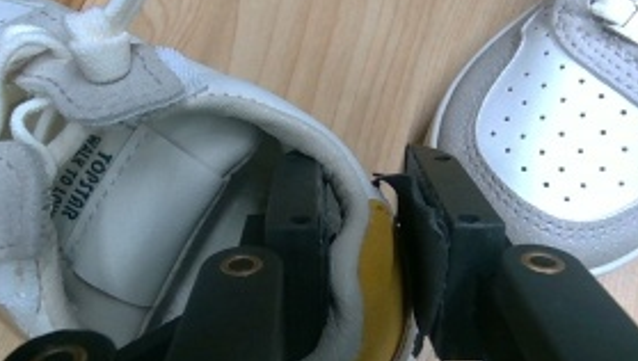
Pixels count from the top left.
which is nearer, the point at (x=362, y=12) or the point at (x=623, y=300)
the point at (x=623, y=300)

Which lies at the greater depth: the point at (x=501, y=229) or the point at (x=625, y=291)?
the point at (x=625, y=291)

What's the depth to the point at (x=431, y=289)?
8.5 cm

Depth of the point at (x=364, y=145) from the viewer?
16.5 cm

How much distance lies between the point at (x=501, y=229) and the point at (x=357, y=211), point to point?
2.7 cm

